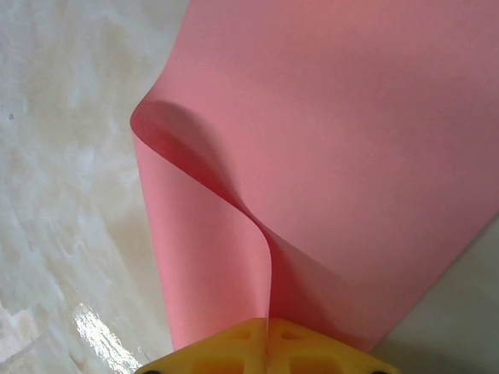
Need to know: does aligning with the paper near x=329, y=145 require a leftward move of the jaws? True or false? False
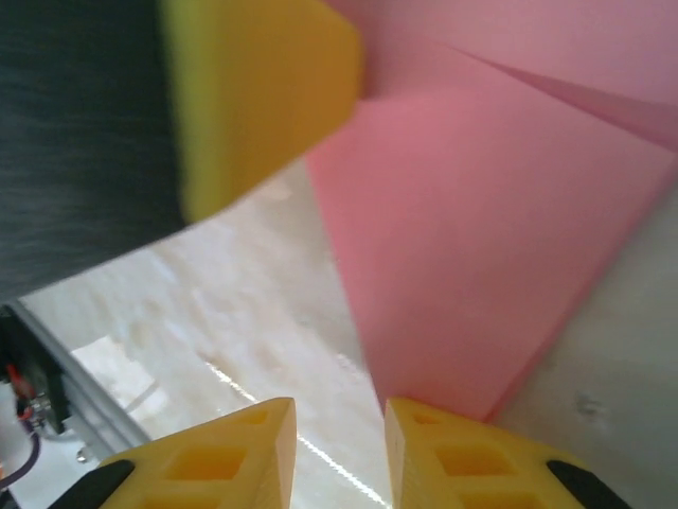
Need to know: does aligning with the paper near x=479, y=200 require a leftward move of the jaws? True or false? False
